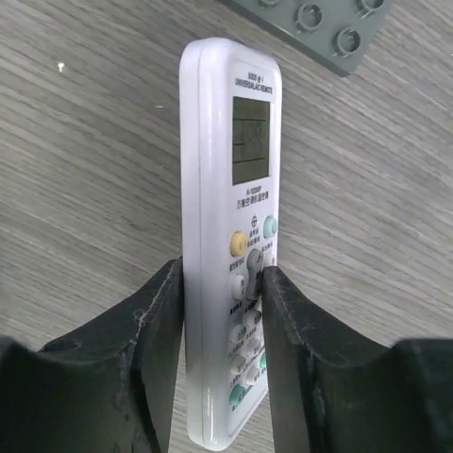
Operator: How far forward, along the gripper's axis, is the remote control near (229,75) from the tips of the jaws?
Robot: Estimated 0.8 in.
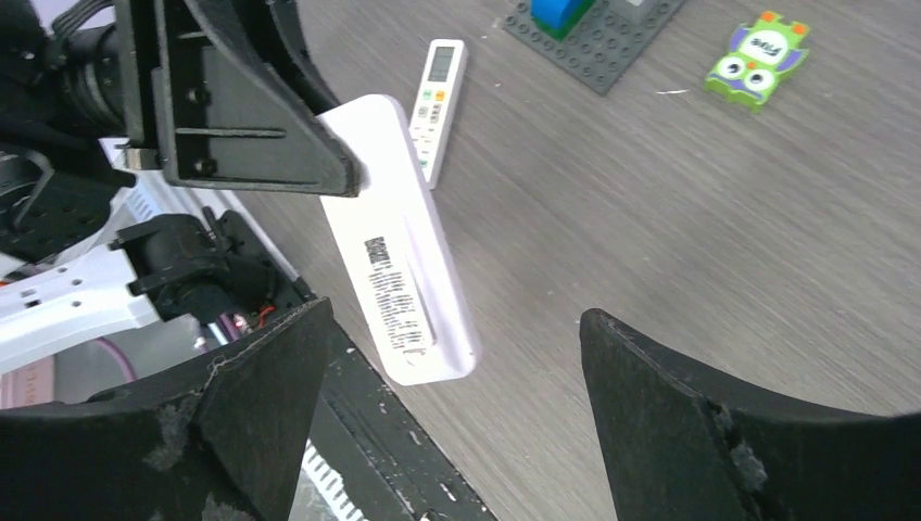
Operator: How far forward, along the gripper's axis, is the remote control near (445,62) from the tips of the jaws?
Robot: Estimated 14.4 in.
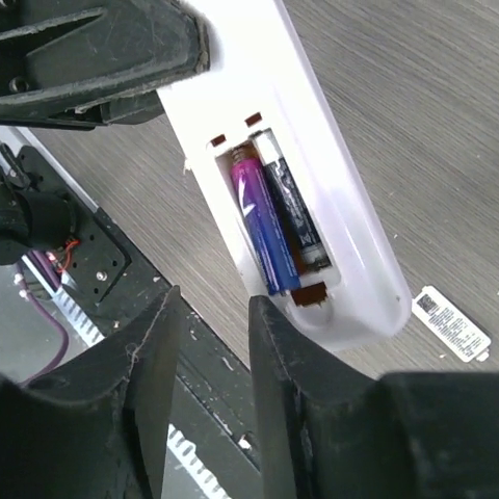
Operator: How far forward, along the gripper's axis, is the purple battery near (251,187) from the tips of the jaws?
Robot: Estimated 0.9 in.
